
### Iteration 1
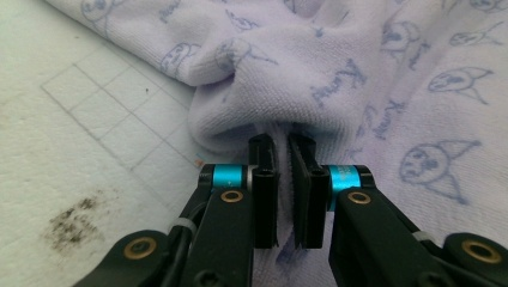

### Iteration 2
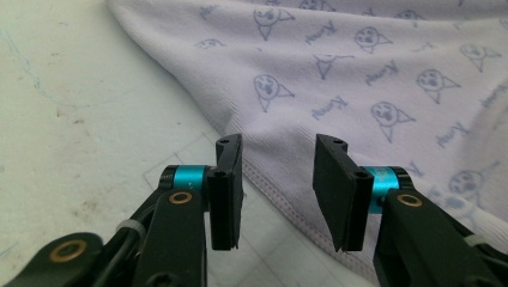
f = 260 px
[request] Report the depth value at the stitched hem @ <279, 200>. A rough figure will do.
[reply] roughly 5 inches
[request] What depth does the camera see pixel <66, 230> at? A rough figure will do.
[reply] roughly 5 inches
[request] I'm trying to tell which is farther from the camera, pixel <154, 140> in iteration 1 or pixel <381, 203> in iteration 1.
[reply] pixel <154, 140> in iteration 1
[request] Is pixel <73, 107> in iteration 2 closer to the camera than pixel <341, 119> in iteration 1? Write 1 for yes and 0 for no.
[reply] 0
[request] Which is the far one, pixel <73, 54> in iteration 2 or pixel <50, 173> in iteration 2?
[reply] pixel <73, 54> in iteration 2
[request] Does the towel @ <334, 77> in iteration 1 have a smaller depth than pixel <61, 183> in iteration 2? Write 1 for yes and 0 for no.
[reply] 1
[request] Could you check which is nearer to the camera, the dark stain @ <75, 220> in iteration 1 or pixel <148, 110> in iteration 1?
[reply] the dark stain @ <75, 220> in iteration 1
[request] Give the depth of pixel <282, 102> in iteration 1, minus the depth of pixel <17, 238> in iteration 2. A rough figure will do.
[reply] -1 inch
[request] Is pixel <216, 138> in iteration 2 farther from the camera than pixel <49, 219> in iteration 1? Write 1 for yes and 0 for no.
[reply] 1
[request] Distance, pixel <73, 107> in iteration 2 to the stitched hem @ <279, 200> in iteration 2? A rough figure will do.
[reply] roughly 5 inches
